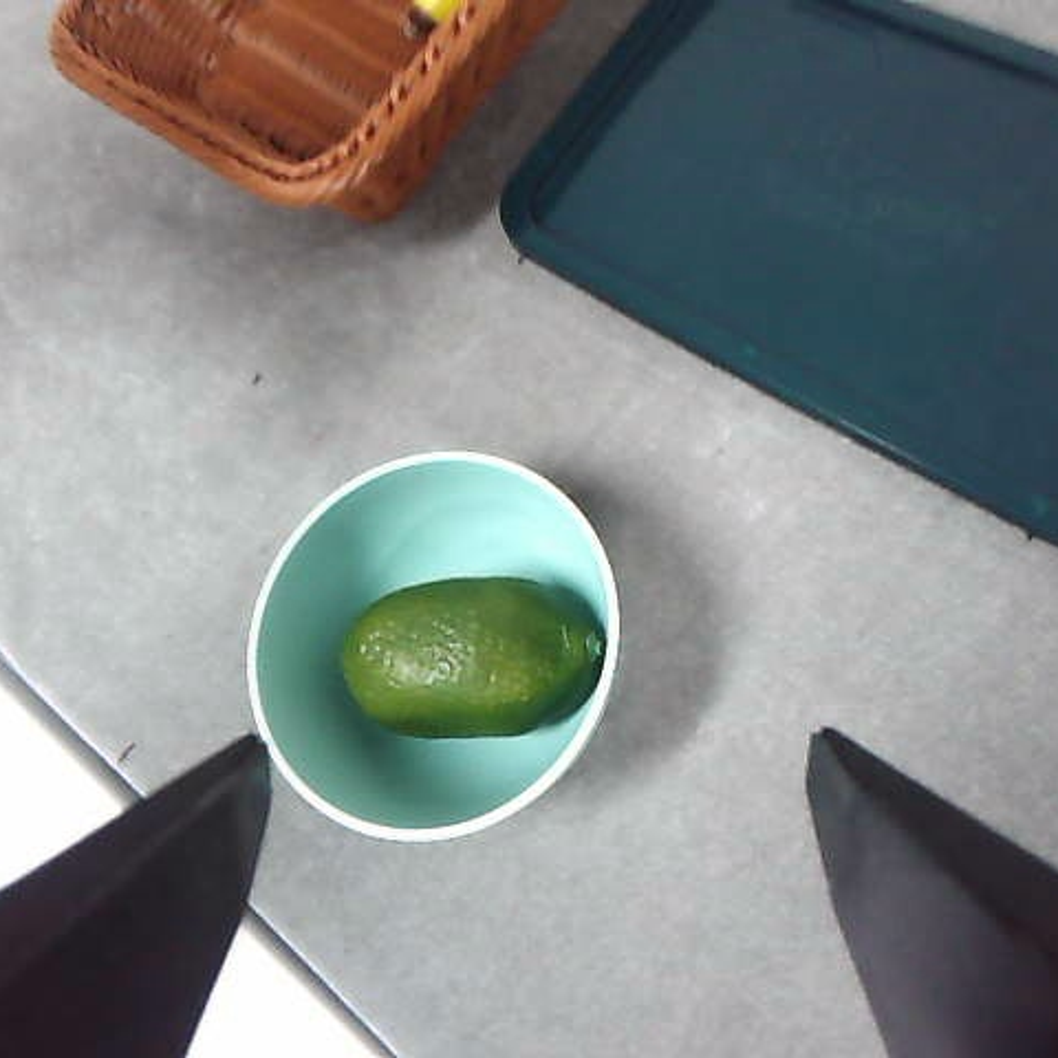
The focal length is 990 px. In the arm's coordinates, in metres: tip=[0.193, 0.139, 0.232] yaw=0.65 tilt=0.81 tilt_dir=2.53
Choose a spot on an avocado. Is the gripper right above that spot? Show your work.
Avocado: pixel (472, 653)
Spot straight below the gripper: (741, 873)
Error right in the picture ~ -0.069 m
Error up in the picture ~ 0.060 m
Picture right, in the arm's axes = (cos(yaw), sin(yaw)) = (cos(0.65), sin(0.65)) = (0.796, 0.605)
Picture up, in the arm's axes = (-sin(yaw), cos(yaw)) = (-0.605, 0.796)
Move = error right * picture right + error up * picture up = -0.069 * (0.796, 0.605) + 0.060 * (-0.605, 0.796) = (-0.091, 0.006) m
New position = tip + move = (0.193, 0.139) + (-0.091, 0.006) = (0.102, 0.145) m
Length of the move = sqrt((-0.091)**2 + 0.006**2) = 0.091 m
Lined up (within 0.02 m)? 0.091 >= 0.02, so no
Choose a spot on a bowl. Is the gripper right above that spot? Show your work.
Bowl: pixel (311, 598)
Spot straight below the gripper: (741, 873)
Error right in the picture ~ -0.130 m
Error up in the picture ~ 0.085 m
Picture right, in the arm's axes = (cos(yaw), sin(yaw)) = (cos(0.65), sin(0.65)) = (0.796, 0.605)
Picture up, in the arm's axes = (-sin(yaw), cos(yaw)) = (-0.605, 0.796)
Move = error right * picture right + error up * picture up = -0.130 * (0.796, 0.605) + 0.085 * (-0.605, 0.796) = (-0.155, -0.011) m
New position = tip + move = (0.193, 0.139) + (-0.155, -0.011) = (0.038, 0.128) m
Length of the move = sqrt((-0.155)**2 + (-0.011)**2) = 0.155 m
Lined up (within 0.02 m)? 0.155 >= 0.02, so no
